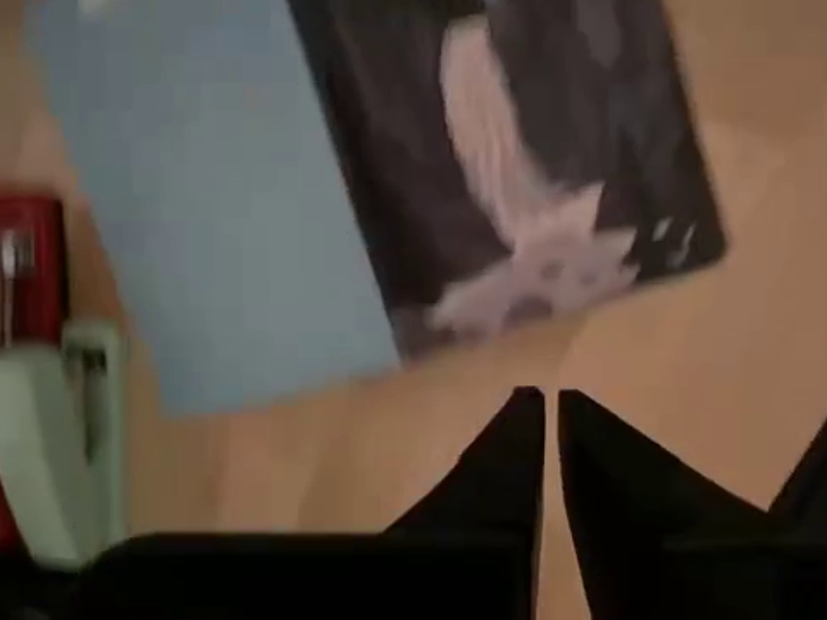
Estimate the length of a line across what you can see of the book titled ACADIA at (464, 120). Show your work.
Real span ≈ 29.9 cm
Edges: (95, 216), (676, 66)
Span in the image = sqrt((676 - 95)^2 + (216 - 66)^2) = 600 px
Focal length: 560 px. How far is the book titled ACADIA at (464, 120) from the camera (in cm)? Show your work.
Depth = focal length * real span / span in the image = 560 * 29.9 / 600 = 27.9 cm
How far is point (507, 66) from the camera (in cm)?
25.6
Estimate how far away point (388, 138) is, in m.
0.267
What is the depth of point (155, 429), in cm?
30.1
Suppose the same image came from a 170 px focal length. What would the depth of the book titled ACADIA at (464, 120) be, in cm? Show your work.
Depth = focal length * real span / span in the image = 170 * 29.9 / 600 = 8.5 cm
